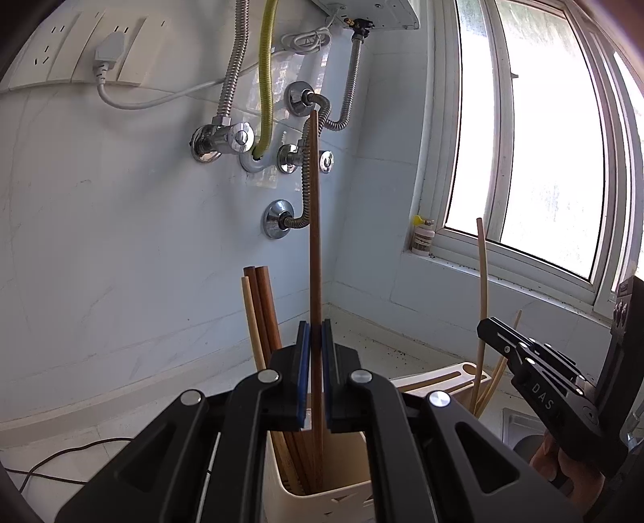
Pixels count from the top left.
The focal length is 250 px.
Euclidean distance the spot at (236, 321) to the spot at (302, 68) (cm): 44
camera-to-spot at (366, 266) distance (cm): 61
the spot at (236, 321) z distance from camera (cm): 39
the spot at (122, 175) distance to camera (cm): 18
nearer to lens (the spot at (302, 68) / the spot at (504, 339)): spot at (504, 339)
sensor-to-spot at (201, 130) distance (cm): 24
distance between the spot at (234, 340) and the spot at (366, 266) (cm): 37
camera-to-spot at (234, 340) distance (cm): 40
